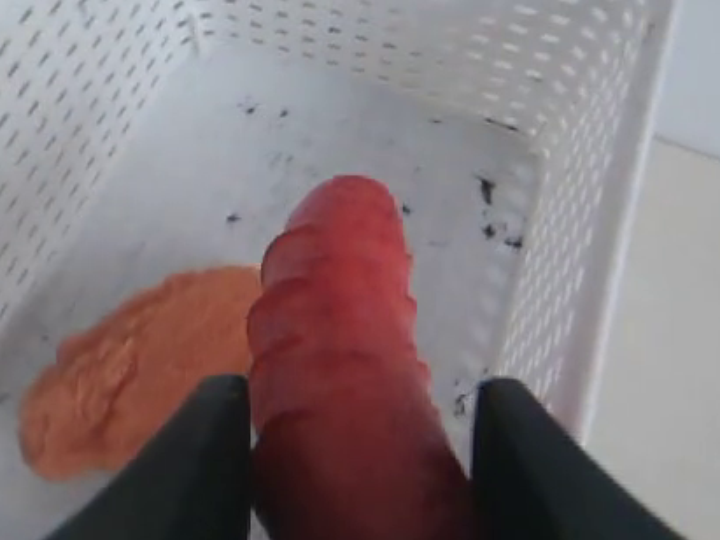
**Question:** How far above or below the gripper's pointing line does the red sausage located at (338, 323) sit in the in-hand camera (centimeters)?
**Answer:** 1.8 centimeters up

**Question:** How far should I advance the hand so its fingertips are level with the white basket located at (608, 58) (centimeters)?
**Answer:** ~11.9 centimeters

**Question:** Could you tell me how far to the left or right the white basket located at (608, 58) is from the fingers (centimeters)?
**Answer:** 6.4 centimeters to the right

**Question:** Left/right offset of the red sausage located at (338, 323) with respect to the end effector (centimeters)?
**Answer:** 0.4 centimeters to the left

